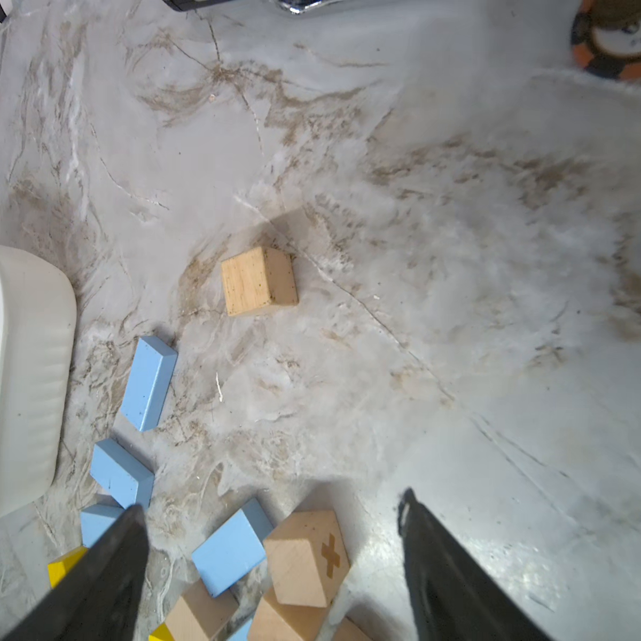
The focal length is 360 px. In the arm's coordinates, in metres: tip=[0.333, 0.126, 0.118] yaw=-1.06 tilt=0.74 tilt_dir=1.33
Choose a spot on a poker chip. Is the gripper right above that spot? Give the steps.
Poker chip: pixel (623, 54)
Where the gripper would land: (392, 429)
Error right in the picture ~ 0.085 m
Error up in the picture ~ 0.141 m
Picture right, in the arm's axes = (cos(yaw), sin(yaw)) = (cos(-1.06), sin(-1.06)) = (0.489, -0.872)
Picture up, in the arm's axes = (-sin(yaw), cos(yaw)) = (0.872, 0.489)
Move = error right * picture right + error up * picture up = 0.085 * (0.489, -0.872) + 0.141 * (0.872, 0.489) = (0.165, -0.005) m
Goal = tip + move = (0.333, 0.126) + (0.165, -0.005) = (0.498, 0.121) m
Distance to move = sqrt(0.165**2 + (-0.005)**2) = 0.165 m
Lined up (within 0.02 m)? 0.165 >= 0.02, so no
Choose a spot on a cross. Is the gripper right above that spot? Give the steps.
Cross: pixel (328, 553)
Where the gripper would land: (392, 429)
Error right in the picture ~ -0.027 m
Error up in the picture ~ -0.059 m
Picture right, in the arm's axes = (cos(yaw), sin(yaw)) = (cos(-1.06), sin(-1.06)) = (0.489, -0.872)
Picture up, in the arm's axes = (-sin(yaw), cos(yaw)) = (0.872, 0.489)
Move = error right * picture right + error up * picture up = -0.027 * (0.489, -0.872) + (-0.059) * (0.872, 0.489) = (-0.065, -0.005) m
Goal = tip + move = (0.333, 0.126) + (-0.065, -0.005) = (0.268, 0.121) m
Distance to move = sqrt((-0.065)**2 + (-0.005)**2) = 0.065 m
Lined up (within 0.02 m)? 0.065 >= 0.02, so no
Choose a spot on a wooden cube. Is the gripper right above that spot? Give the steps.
Wooden cube: pixel (260, 288)
Where the gripper would land: (392, 429)
Error right in the picture ~ -0.059 m
Error up in the picture ~ 0.066 m
Picture right, in the arm's axes = (cos(yaw), sin(yaw)) = (cos(-1.06), sin(-1.06)) = (0.489, -0.872)
Picture up, in the arm's axes = (-sin(yaw), cos(yaw)) = (0.872, 0.489)
Move = error right * picture right + error up * picture up = -0.059 * (0.489, -0.872) + 0.066 * (0.872, 0.489) = (0.029, 0.084) m
Goal = tip + move = (0.333, 0.126) + (0.029, 0.084) = (0.362, 0.210) m
Distance to move = sqrt(0.029**2 + 0.084**2) = 0.089 m
Lined up (within 0.02 m)? 0.089 >= 0.02, so no
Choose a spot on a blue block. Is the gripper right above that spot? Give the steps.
Blue block: pixel (232, 553)
Where the gripper would land: (392, 429)
Error right in the picture ~ -0.093 m
Error up in the picture ~ -0.082 m
Picture right, in the arm's axes = (cos(yaw), sin(yaw)) = (cos(-1.06), sin(-1.06)) = (0.489, -0.872)
Picture up, in the arm's axes = (-sin(yaw), cos(yaw)) = (0.872, 0.489)
Move = error right * picture right + error up * picture up = -0.093 * (0.489, -0.872) + (-0.082) * (0.872, 0.489) = (-0.117, 0.041) m
Goal = tip + move = (0.333, 0.126) + (-0.117, 0.041) = (0.216, 0.167) m
Distance to move = sqrt((-0.117)**2 + 0.041**2) = 0.124 m
Lined up (within 0.02 m)? 0.124 >= 0.02, so no
